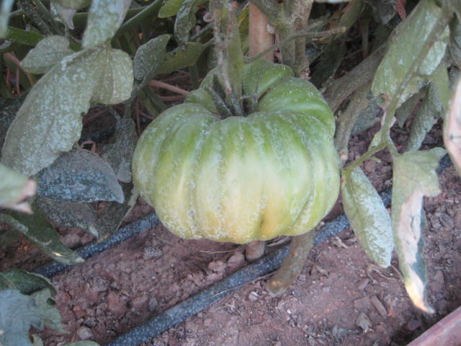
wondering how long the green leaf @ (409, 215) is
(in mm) 92 millimeters
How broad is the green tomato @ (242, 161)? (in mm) 132 millimeters
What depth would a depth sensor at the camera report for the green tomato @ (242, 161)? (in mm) 421 millimeters
